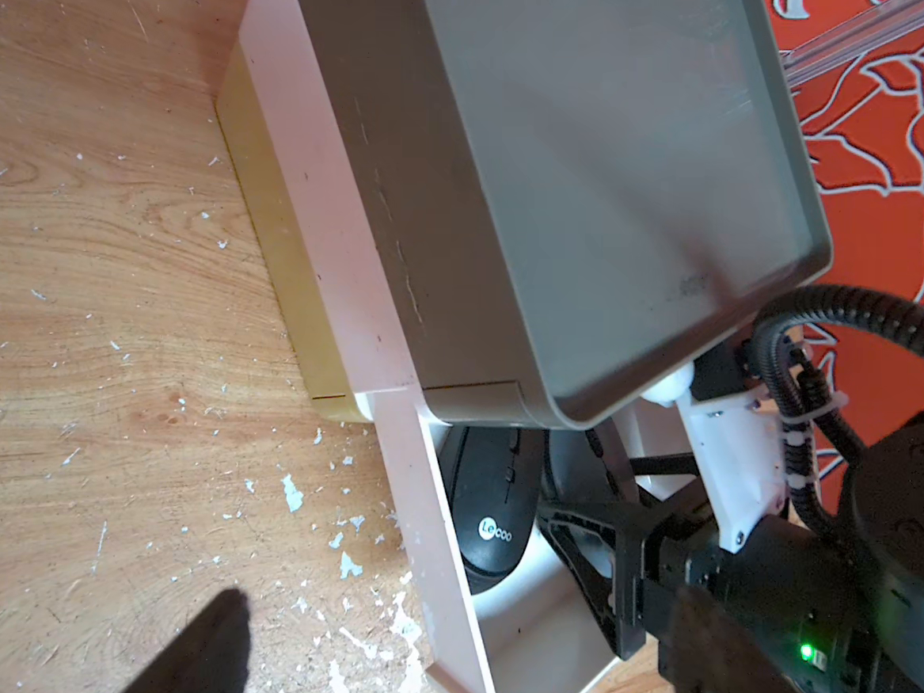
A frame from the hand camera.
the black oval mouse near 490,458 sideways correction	right: 0.016 m
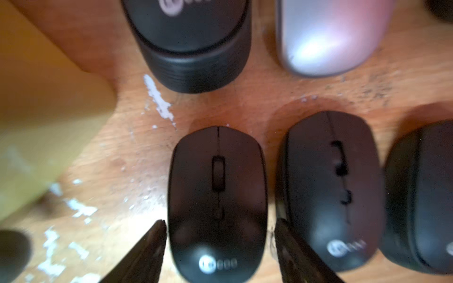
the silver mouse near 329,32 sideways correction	right: 0.051 m
